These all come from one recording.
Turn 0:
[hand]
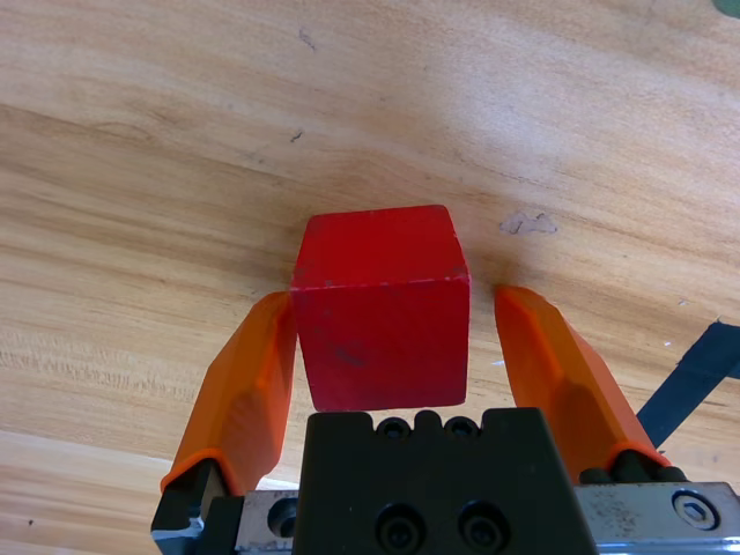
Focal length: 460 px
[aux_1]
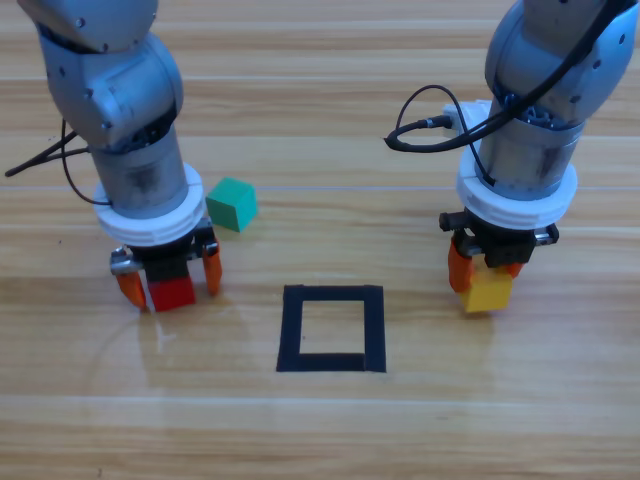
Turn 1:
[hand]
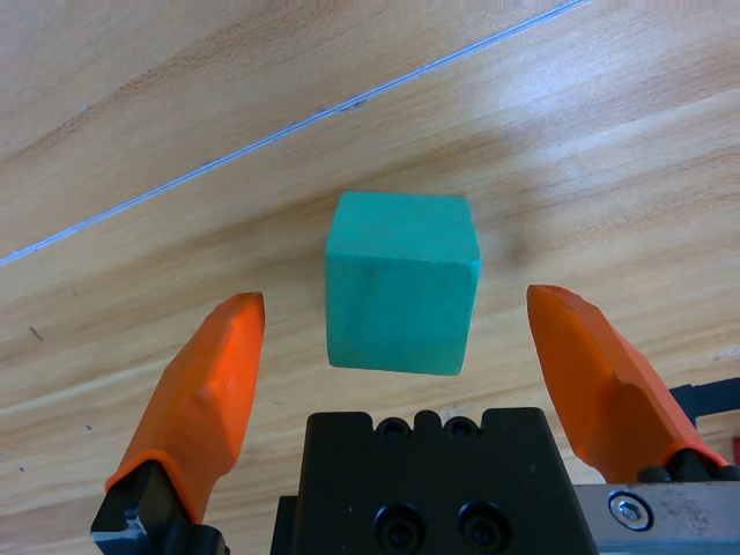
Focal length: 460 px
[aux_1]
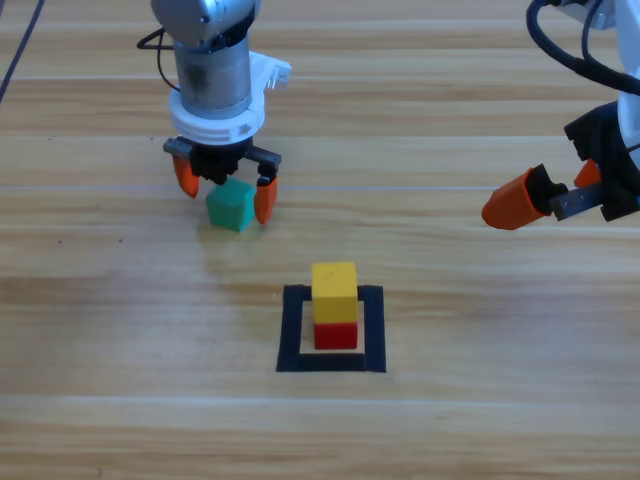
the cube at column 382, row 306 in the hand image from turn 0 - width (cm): 3.8
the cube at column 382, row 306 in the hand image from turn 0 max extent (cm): 5.5
